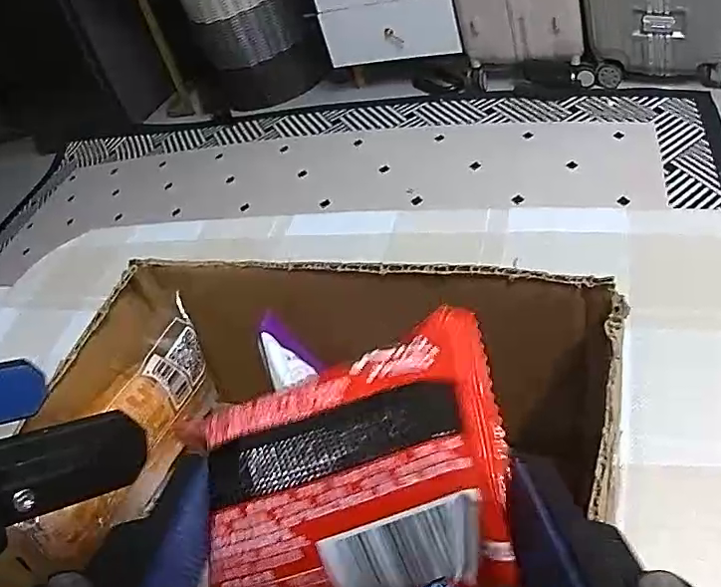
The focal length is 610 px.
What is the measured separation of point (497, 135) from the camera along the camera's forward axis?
4.622ft

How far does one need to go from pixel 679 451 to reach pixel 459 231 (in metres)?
0.20

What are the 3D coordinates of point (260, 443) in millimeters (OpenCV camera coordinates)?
(-24, 35, 140)

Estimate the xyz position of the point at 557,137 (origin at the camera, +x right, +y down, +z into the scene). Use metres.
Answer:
(0.456, -0.366, 1.344)

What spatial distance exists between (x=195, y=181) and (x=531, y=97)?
0.94 meters

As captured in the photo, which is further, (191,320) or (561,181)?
(561,181)

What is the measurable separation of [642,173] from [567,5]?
480mm

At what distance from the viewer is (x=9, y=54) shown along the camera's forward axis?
1.90 meters

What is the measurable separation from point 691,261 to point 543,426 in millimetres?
170

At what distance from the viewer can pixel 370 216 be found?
438mm

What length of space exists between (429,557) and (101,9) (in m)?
2.10

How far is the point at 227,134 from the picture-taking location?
1.79 m

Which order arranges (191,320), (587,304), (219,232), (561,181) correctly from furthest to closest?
(561,181), (219,232), (191,320), (587,304)

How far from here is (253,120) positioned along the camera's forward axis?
181.2 centimetres

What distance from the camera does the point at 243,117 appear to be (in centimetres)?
184.8

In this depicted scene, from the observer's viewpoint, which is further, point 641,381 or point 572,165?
point 572,165

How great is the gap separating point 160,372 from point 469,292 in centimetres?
13.7

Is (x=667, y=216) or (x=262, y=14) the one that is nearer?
(x=667, y=216)

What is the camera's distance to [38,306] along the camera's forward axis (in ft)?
1.60

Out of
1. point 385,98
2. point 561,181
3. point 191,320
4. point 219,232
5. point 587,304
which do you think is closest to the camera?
point 587,304

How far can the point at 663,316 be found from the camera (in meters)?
0.30

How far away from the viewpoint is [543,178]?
4.084 ft

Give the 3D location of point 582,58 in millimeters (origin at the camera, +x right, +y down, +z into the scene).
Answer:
(569, -610, 1426)
